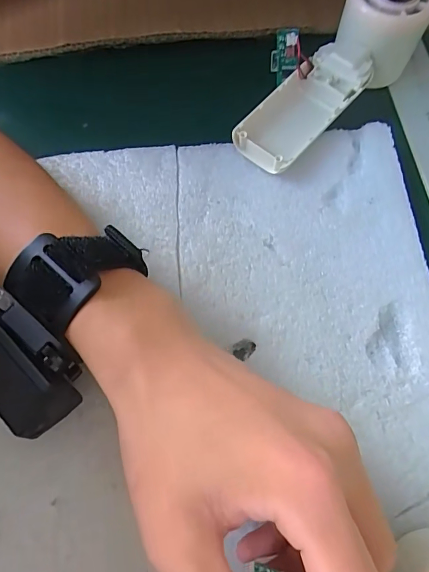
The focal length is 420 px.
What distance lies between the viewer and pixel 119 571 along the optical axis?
0.192 meters

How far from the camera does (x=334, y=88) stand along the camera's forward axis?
28.4cm

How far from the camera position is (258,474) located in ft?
0.415

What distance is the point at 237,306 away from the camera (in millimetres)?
237

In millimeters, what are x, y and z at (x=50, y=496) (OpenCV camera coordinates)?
(-78, 100, 201)

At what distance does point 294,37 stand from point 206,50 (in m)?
0.078

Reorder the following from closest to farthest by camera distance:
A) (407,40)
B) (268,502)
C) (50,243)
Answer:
(268,502) → (50,243) → (407,40)

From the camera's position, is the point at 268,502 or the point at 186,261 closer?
the point at 268,502

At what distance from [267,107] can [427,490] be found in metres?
0.238

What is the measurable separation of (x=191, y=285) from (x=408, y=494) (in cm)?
15.2

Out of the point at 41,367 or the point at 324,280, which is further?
the point at 324,280

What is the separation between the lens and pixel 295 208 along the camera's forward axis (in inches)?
10.22

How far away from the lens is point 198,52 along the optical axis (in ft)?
1.051

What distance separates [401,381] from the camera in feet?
0.736

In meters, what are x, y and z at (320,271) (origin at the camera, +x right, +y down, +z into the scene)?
(0.063, -0.009, 0.246)

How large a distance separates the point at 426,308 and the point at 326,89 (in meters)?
0.158

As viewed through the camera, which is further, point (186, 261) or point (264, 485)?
point (186, 261)

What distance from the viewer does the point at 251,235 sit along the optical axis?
25.2 centimetres

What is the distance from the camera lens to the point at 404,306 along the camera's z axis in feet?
0.784

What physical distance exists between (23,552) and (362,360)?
190mm

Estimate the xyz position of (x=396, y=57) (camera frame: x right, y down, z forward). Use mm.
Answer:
(127, -159, 290)

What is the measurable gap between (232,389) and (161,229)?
0.128m

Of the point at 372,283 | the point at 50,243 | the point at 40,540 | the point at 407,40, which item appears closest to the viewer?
the point at 50,243
